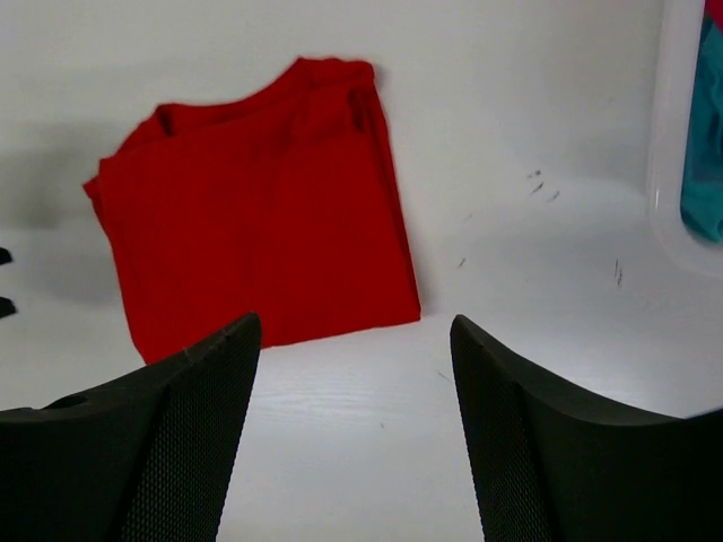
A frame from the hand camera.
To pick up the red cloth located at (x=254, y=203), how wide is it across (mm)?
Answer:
around 245mm
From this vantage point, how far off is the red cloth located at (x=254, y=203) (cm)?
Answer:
around 35.5cm
